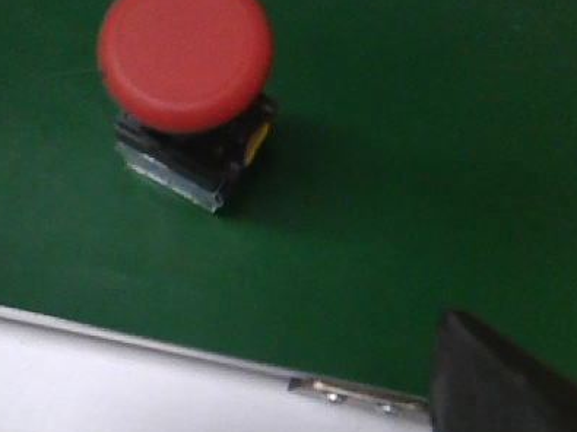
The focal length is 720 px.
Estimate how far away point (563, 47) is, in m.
0.234
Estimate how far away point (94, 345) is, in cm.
27.7
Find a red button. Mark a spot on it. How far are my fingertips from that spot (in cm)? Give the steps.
Where the fingertips would meet: pixel (210, 375), depth ≈ 11.7 cm
Red button: pixel (184, 38), depth ≈ 15.6 cm
Forward = object depth - fingertip depth = 15.6 - 11.7 = 3.9 cm
Right of the fingertips ≈ -0.4 cm
Down from the fingertips ≈ -6.2 cm
Distance = sqrt(forward^2 + right^2 + down^2) = sqrt(3.9^2 + (-0.4)^2 + (-6.2)^2) = 7.3 cm
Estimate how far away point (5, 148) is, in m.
0.227
